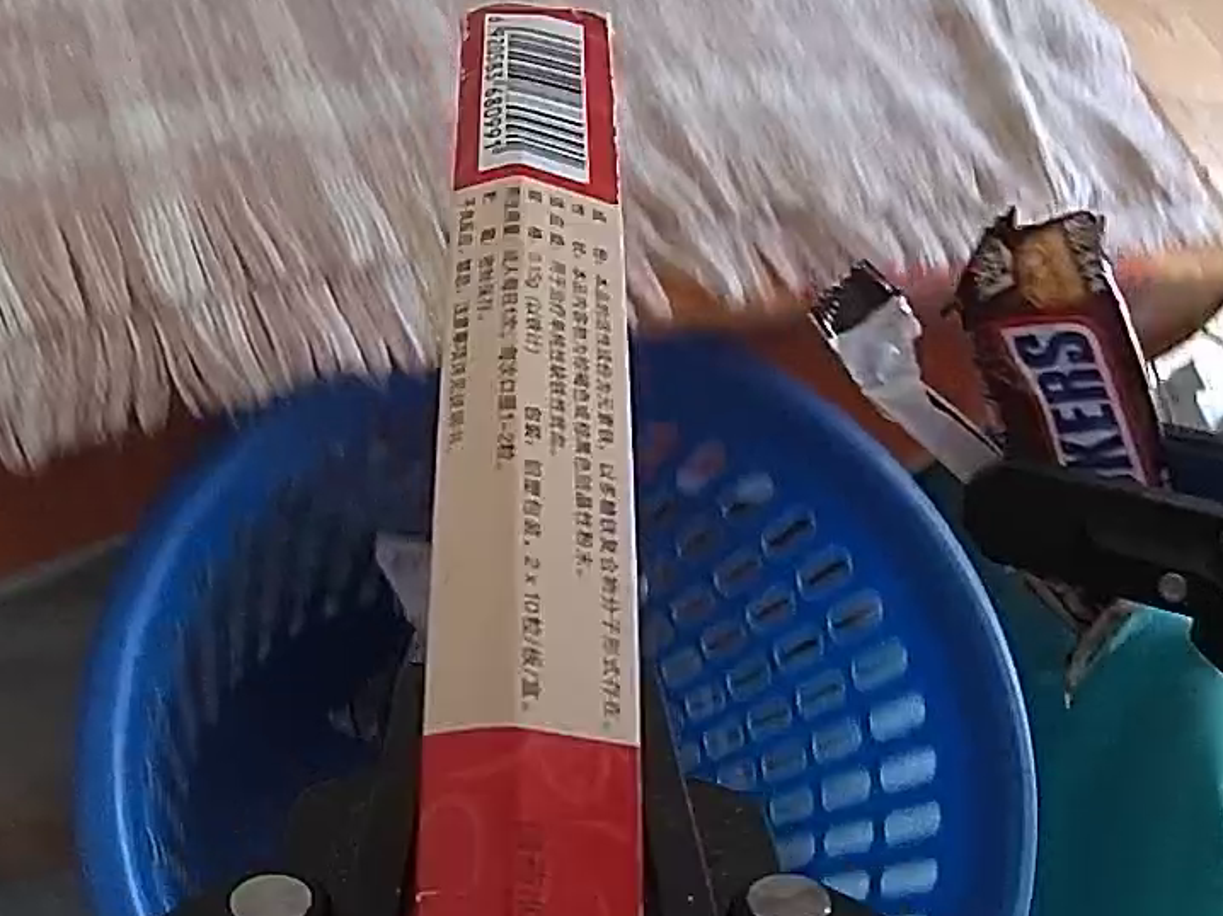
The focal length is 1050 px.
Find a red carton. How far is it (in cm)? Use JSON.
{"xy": [532, 588], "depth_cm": 8.4}
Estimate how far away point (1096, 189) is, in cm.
34.2
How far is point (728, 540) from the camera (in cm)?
35.0
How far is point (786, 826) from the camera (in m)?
0.36
